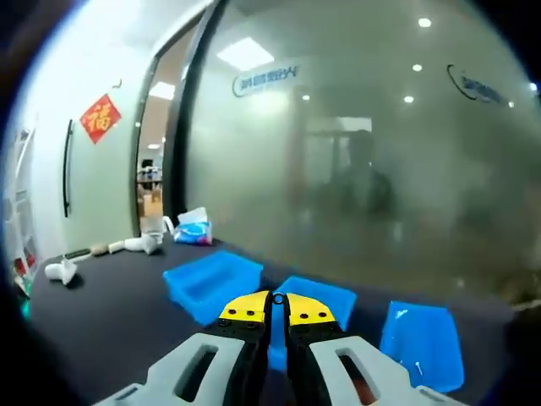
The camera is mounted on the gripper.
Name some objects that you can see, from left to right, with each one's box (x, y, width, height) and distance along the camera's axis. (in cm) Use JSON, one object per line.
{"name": "blue plastic tray", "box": [163, 250, 100, 76], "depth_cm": 31.2}
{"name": "blue plastic tray", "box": [268, 277, 89, 94], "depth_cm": 24.5}

